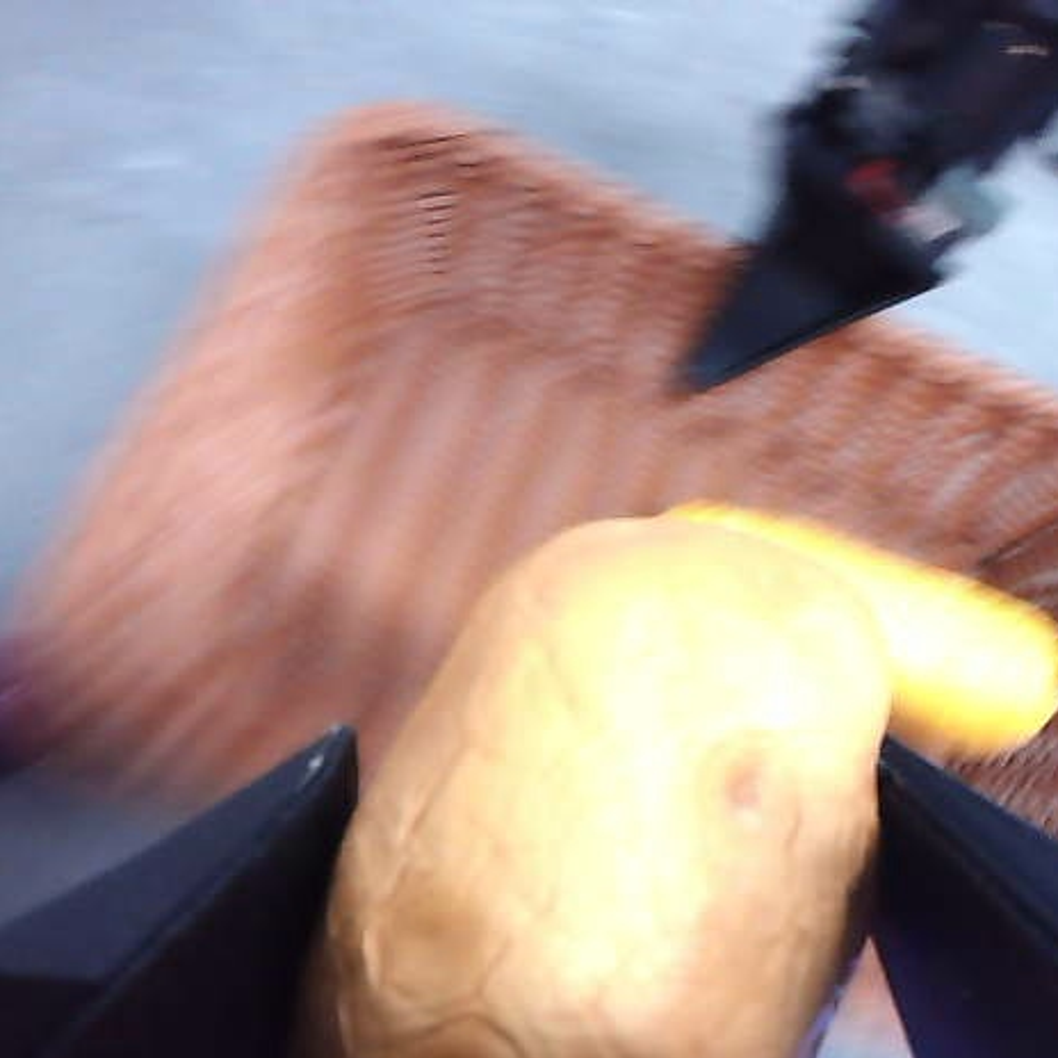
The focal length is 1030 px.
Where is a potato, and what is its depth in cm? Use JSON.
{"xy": [603, 872], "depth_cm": 9.9}
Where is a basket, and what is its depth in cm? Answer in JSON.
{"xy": [425, 377], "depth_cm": 42.1}
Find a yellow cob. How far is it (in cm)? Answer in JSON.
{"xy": [977, 655], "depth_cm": 29.9}
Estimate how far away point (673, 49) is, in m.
0.584
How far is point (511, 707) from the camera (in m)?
0.108
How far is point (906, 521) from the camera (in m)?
0.411
